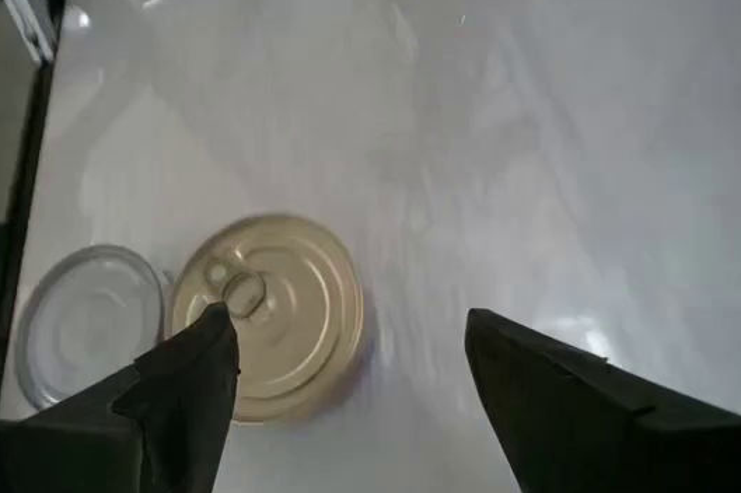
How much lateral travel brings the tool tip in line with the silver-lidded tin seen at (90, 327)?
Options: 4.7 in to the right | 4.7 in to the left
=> 4.7 in to the left
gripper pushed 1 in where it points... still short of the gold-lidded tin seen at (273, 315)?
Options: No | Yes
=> Yes
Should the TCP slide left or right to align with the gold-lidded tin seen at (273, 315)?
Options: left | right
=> left
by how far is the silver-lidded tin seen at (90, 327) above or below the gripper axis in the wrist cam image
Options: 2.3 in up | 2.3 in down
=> 2.3 in down
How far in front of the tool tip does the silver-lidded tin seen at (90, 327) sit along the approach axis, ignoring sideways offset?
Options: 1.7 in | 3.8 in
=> 3.8 in
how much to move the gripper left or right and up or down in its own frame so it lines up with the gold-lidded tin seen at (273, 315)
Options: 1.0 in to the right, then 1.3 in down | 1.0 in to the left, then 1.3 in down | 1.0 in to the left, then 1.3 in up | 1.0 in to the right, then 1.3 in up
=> 1.0 in to the left, then 1.3 in down
